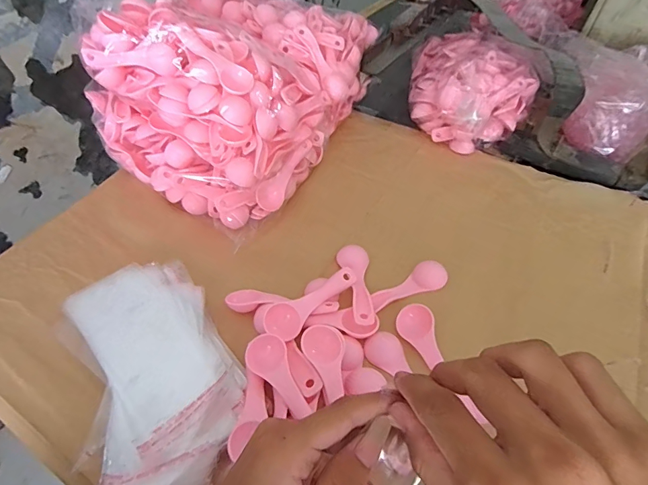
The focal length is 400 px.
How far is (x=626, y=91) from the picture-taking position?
22.22 inches

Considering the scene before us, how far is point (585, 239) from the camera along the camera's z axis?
0.496m

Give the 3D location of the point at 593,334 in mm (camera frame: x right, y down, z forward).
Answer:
(262, 91, 399)

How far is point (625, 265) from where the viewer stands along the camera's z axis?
469 millimetres

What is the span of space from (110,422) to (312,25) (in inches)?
21.46

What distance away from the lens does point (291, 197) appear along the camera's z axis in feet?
1.667

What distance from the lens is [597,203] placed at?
53.9cm

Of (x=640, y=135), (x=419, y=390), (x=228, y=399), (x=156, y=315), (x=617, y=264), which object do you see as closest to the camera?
(x=419, y=390)

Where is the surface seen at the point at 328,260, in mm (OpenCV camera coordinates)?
(4, 22, 466)

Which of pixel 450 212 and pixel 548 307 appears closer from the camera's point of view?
pixel 548 307

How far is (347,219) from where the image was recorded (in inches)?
19.65

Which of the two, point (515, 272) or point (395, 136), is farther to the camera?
point (395, 136)

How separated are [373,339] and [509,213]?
0.884 feet

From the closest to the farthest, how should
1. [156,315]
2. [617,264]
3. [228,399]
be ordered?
[228,399] → [156,315] → [617,264]

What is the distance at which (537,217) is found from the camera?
521 millimetres

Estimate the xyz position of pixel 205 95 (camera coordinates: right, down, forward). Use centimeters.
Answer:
(-13.0, -16.0, 43.3)

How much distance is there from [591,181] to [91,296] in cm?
64.4

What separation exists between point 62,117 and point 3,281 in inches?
26.03

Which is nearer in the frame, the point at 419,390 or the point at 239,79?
the point at 419,390

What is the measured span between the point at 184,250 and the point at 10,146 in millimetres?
690

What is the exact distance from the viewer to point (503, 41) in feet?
2.268

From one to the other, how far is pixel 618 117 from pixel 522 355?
1.868 feet

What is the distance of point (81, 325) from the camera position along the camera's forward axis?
362 millimetres
